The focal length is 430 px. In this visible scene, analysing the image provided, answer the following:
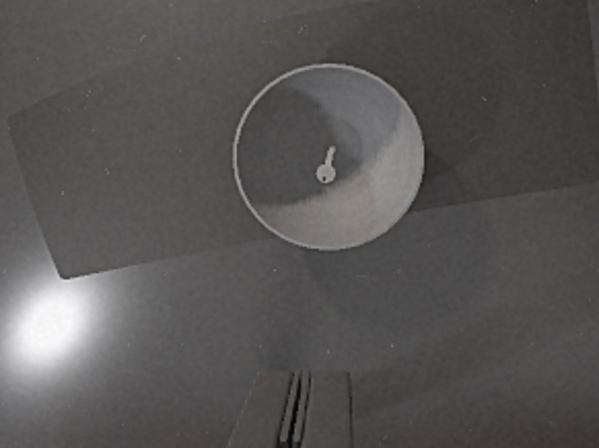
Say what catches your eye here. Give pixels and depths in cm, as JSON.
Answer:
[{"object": "key", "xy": [326, 167], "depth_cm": 44.3}, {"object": "bowl", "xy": [303, 142], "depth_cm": 43.9}]

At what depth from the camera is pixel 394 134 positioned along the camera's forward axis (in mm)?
410

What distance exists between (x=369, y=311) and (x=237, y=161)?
240 mm

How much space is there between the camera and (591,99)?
39.6cm

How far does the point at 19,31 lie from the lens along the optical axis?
1.373 ft

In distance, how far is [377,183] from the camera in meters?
0.435

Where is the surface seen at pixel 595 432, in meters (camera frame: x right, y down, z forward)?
(0.503, 0.350, 0.553)

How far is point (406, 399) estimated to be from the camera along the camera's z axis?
1.784 ft

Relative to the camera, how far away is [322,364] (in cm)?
53.3

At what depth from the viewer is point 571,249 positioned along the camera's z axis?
1.495ft

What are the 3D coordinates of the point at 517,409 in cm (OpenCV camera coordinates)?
(32.1, 27.3, 54.1)

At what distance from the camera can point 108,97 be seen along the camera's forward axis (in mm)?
441

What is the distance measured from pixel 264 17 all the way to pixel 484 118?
249 millimetres
